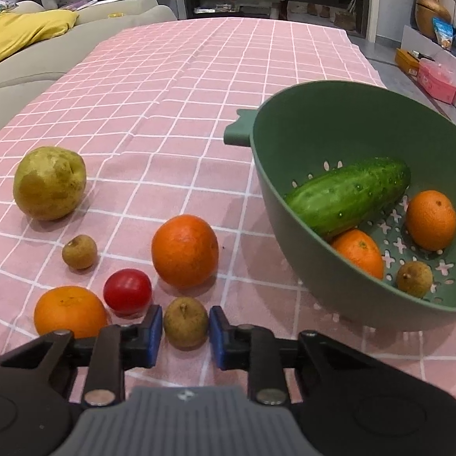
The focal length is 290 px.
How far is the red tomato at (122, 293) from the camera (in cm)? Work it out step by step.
Physical size ≈ 3.2 cm
Opposite edges: (102, 293), (152, 293)
Size in the image = 152 − 102 = 50 px
Distance from the camera = focal length × physical size ÷ size in the image = 290 × 3.2 ÷ 50 = 18.6 cm
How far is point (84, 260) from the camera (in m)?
0.21
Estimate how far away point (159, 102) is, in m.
0.36
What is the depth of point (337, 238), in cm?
15.9
